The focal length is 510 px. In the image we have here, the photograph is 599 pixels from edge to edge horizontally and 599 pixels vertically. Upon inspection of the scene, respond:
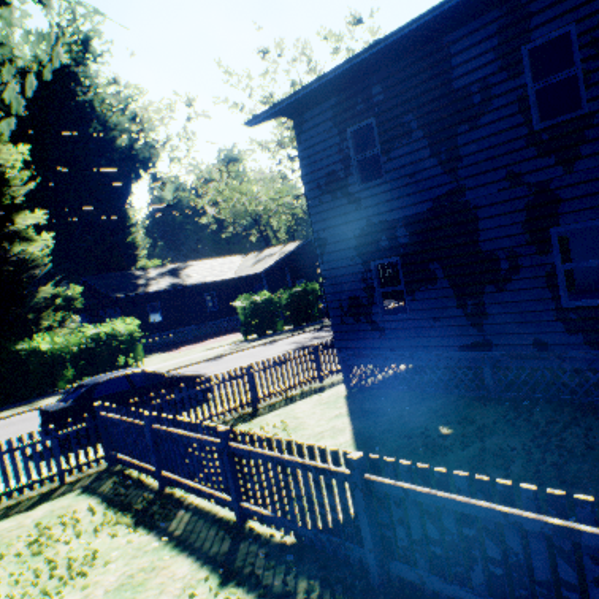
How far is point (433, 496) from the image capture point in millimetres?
4705

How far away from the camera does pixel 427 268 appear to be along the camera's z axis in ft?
39.1

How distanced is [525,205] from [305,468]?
688 centimetres

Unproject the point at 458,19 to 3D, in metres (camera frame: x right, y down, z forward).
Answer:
(3.22, -5.62, 9.82)

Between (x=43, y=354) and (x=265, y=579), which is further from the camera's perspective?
(x=43, y=354)

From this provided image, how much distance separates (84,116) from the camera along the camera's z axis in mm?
51584

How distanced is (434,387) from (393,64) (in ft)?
25.9

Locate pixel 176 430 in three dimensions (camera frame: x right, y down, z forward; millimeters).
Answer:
(-2075, 2277, 9236)

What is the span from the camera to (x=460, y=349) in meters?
11.6

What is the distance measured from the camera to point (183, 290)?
145 ft

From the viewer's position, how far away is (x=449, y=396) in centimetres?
1192

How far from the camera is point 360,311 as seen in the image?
14018 millimetres

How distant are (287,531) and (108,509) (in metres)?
4.32

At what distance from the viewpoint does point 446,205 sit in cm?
1119

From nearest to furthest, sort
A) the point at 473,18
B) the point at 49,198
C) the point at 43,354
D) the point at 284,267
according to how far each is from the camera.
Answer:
1. the point at 473,18
2. the point at 43,354
3. the point at 284,267
4. the point at 49,198

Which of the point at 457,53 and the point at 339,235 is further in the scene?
the point at 339,235

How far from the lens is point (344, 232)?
14.0 m

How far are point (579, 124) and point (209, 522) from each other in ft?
30.5

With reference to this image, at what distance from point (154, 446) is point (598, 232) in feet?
54.5

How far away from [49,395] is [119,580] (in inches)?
834

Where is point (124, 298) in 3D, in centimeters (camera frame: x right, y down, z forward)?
(-1320, -8, 4145)

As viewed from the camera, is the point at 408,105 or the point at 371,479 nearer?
the point at 371,479

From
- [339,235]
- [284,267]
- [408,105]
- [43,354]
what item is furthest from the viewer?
[284,267]
